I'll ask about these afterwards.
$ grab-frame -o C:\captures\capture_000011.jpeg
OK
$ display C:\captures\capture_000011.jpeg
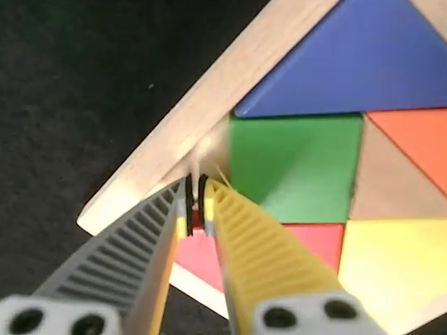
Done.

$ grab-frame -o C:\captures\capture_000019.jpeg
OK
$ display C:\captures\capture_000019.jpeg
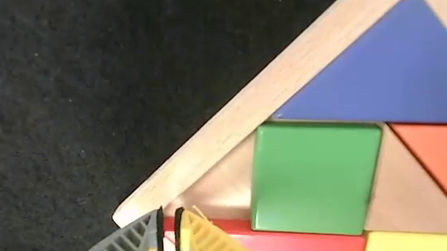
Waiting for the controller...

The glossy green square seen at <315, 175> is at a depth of 11.9 cm.
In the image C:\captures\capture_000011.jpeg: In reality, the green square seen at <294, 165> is 4.1 cm wide.
